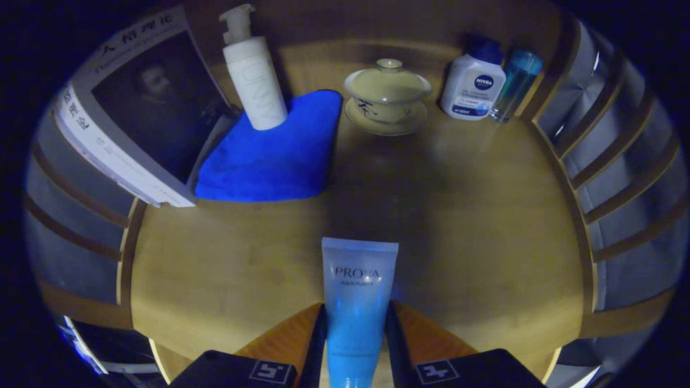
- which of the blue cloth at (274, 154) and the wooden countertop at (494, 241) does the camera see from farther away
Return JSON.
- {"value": "blue cloth"}
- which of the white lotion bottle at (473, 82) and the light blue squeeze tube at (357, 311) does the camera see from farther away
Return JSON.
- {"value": "white lotion bottle"}
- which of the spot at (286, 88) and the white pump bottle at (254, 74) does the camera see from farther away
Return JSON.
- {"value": "spot at (286, 88)"}
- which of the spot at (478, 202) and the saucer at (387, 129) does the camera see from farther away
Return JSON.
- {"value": "saucer at (387, 129)"}
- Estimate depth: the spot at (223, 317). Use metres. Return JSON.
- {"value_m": 0.148}
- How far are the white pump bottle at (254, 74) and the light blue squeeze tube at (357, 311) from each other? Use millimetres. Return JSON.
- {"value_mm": 235}
